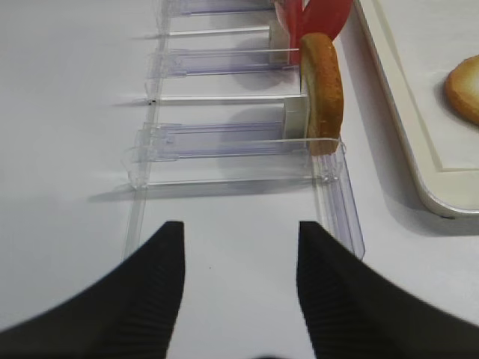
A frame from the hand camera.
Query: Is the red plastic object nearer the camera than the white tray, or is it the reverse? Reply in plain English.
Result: Of the red plastic object and the white tray, nearest the camera position is the white tray.
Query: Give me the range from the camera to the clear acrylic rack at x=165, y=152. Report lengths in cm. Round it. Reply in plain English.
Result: From the viewpoint of this photo, the clear acrylic rack at x=165, y=152 is 35 cm away.
